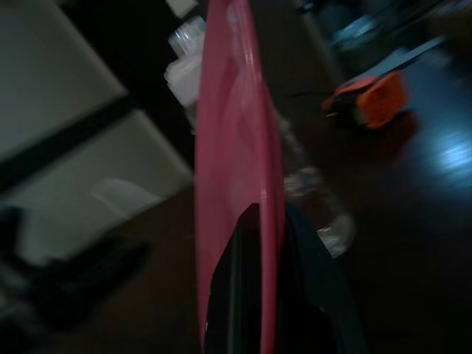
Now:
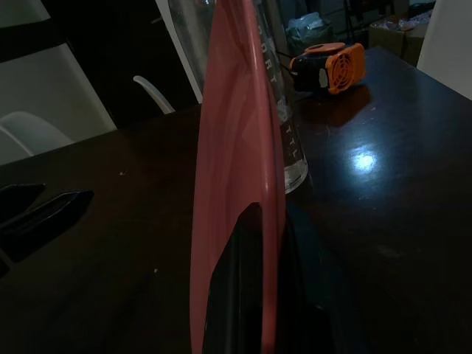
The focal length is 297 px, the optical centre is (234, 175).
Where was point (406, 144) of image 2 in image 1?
[462, 180]
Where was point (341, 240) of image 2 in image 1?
[393, 310]
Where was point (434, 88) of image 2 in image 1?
out of view
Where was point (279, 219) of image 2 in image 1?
on the gripper
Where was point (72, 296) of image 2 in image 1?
out of view
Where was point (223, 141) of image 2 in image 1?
hidden
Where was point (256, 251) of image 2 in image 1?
on the gripper
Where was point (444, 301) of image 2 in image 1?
out of view
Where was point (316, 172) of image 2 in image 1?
[363, 224]
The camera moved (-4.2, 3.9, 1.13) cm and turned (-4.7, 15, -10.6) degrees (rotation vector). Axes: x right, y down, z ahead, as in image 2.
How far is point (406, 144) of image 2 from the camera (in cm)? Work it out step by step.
Same point in image 1: (462, 180)
Lens distortion: small
Without the rotation = (462, 180) rotated by (4.7, -15, 10.6) degrees = (355, 186)
Shift in x = 355 - 406 = -51 px
Pixels from centre = 355 - 234 = 121 px
Depth = (focal length * move right - pixels from centre * move ahead) / shift = (297 * (-4.2) - 121 * 1.13) / (-51) = (-1247.4 - 136.73) / (-51) = -1384.13 / (-51) = 27.1 cm
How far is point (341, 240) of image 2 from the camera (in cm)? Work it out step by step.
Same point in image 1: (393, 310)
Lens distortion: small
Without the rotation = (393, 310) rotated by (4.7, -15, 10.6) degrees = (279, 289)
Shift in x = 279 - 341 = -62 px
Pixels from centre = 279 - 234 = 45 px
Depth = (focal length * move right - pixels from centre * move ahead) / shift = (297 * (-4.2) - 45 * 1.13) / (-62) = (-1247.4 - 50.85) / (-62) = -1298.25 / (-62) = 20.9 cm
